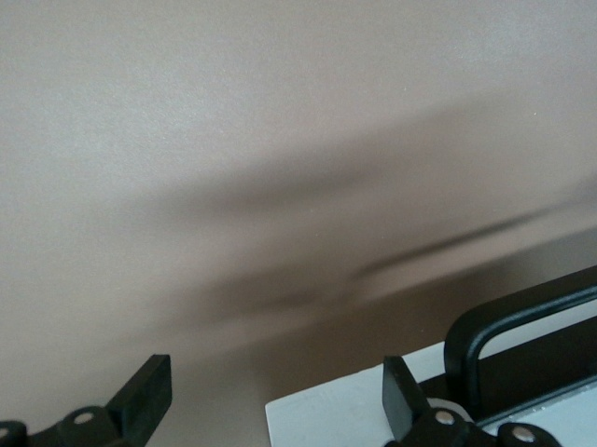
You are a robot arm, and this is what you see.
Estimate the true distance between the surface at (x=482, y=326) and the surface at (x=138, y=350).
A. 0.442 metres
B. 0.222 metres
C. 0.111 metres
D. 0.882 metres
B
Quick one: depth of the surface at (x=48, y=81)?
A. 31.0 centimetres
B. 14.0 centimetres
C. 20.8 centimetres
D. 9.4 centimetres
C
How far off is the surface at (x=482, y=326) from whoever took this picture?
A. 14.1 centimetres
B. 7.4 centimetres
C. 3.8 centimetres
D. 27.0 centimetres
A
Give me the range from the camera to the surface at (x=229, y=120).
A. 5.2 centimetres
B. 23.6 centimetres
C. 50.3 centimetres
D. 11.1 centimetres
B
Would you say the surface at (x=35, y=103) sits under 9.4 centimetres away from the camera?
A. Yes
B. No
B
